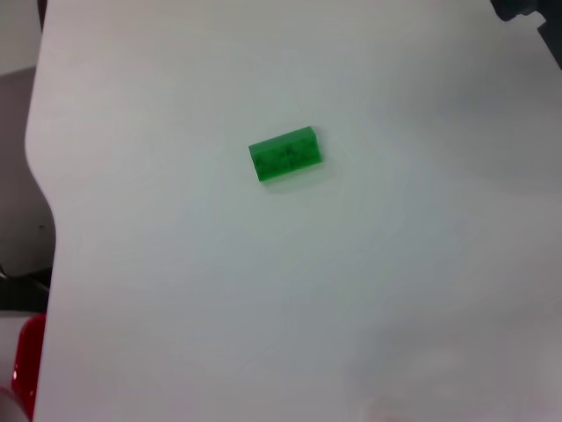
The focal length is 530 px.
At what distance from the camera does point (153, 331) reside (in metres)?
0.231

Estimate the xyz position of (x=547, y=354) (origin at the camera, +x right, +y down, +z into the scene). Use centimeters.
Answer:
(10.4, 5.6, 21.4)

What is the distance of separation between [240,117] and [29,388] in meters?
0.582

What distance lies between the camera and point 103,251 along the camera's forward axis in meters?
0.247

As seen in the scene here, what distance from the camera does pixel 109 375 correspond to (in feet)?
0.743

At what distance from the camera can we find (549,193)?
23.7cm

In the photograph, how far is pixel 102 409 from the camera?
0.222 meters

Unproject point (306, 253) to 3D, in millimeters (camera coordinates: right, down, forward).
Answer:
(9, 18, 237)

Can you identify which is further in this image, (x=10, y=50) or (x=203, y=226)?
(x=10, y=50)

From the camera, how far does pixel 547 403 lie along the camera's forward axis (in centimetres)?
20.7

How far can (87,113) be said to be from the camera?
0.275 metres

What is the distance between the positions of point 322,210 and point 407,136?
2.14 inches

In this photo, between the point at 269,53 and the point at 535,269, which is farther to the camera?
the point at 269,53

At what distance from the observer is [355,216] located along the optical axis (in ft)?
0.791

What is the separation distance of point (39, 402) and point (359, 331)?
0.454ft

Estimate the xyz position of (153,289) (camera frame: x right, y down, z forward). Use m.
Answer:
(-0.059, 0.034, 0.238)

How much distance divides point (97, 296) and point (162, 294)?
0.097 feet

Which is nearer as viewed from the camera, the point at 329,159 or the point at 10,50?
the point at 329,159

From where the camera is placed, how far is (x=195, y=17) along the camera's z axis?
290mm

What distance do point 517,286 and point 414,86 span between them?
0.346 ft

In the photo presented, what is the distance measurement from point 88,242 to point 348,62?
154 mm

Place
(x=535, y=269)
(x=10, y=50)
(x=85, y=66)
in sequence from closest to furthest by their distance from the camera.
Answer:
(x=535, y=269) < (x=85, y=66) < (x=10, y=50)

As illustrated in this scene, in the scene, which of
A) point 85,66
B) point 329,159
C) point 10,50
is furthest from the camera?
point 10,50
